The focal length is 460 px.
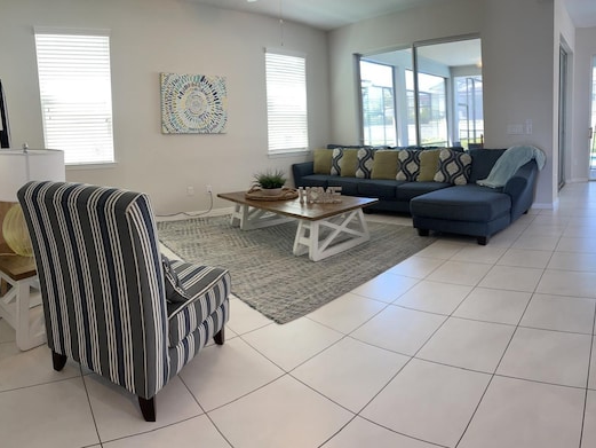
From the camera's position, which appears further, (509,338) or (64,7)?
(64,7)

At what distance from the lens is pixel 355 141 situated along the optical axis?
7344 millimetres

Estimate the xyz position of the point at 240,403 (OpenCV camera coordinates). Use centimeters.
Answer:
(-24, 75, 193)

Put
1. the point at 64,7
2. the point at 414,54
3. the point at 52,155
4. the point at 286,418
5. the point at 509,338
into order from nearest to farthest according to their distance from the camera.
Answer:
the point at 286,418 → the point at 509,338 → the point at 52,155 → the point at 64,7 → the point at 414,54

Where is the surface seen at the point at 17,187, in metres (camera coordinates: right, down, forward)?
(-1.58, -0.21, 2.68)

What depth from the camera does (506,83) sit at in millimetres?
5415

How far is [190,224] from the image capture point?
18.4 feet

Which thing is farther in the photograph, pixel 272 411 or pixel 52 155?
pixel 52 155

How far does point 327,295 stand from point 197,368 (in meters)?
1.13

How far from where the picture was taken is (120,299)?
1.77 metres

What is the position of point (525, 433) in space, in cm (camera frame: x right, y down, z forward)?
(82, 75, 161)

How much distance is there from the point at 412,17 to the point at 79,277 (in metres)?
5.88

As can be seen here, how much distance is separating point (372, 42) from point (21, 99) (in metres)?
4.62

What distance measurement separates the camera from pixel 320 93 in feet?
24.3

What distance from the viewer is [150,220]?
1673 mm

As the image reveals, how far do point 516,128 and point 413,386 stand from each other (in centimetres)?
447

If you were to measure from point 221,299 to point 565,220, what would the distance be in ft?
14.1

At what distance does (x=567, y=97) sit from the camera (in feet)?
24.6

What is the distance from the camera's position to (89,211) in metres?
1.71

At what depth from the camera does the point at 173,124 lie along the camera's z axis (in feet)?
18.9

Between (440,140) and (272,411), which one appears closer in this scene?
(272,411)

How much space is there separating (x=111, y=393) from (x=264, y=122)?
5128mm

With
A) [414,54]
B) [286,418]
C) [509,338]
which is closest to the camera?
[286,418]
